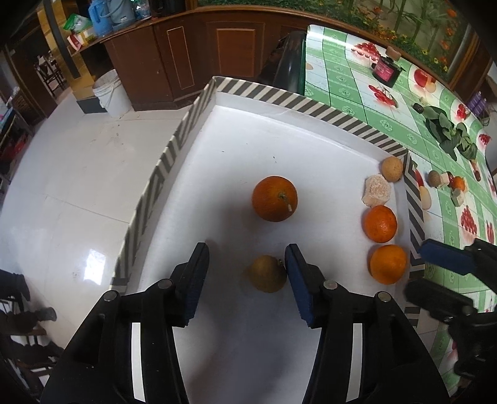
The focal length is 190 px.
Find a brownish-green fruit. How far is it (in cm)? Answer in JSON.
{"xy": [268, 274], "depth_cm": 11.3}
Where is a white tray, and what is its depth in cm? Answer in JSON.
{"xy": [236, 140], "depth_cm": 16.5}
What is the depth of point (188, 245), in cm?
12.8
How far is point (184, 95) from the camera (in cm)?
119.3
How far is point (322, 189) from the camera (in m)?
0.157
